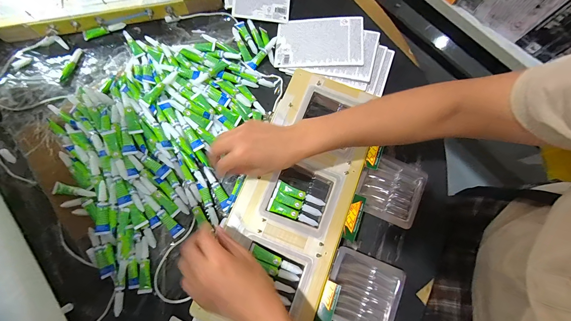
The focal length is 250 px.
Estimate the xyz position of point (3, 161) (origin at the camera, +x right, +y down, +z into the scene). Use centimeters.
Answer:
(-47.8, 0.3, 42.7)

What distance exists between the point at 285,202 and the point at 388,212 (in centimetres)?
17.7

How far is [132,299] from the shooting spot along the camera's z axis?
1.249 ft

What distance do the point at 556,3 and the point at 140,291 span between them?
0.830 meters

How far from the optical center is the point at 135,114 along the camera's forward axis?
1.383 feet

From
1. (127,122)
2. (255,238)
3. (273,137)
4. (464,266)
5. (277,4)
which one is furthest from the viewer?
(277,4)

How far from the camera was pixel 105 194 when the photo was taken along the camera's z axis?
39.6cm

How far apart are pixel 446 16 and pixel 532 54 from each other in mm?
183

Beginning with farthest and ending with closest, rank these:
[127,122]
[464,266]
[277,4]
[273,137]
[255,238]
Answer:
[277,4] > [464,266] > [127,122] > [255,238] > [273,137]

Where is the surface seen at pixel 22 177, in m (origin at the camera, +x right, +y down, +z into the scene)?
(-0.443, 0.029, 0.423)

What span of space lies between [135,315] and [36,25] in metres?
0.548

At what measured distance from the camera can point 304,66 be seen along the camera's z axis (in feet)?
1.579

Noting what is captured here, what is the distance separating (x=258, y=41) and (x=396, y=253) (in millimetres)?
466

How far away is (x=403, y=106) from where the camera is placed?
31.5 centimetres

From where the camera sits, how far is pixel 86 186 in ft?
1.351

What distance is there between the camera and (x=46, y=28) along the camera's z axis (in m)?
0.477

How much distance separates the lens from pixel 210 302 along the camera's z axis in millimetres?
284

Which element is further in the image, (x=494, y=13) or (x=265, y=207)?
(x=494, y=13)

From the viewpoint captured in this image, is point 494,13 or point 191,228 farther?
point 494,13

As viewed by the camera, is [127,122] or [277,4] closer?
[127,122]

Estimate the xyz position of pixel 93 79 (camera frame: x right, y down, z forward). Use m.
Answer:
(-0.360, -0.152, 0.471)

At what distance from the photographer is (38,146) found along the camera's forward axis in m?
0.437

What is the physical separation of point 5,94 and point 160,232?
0.394 meters
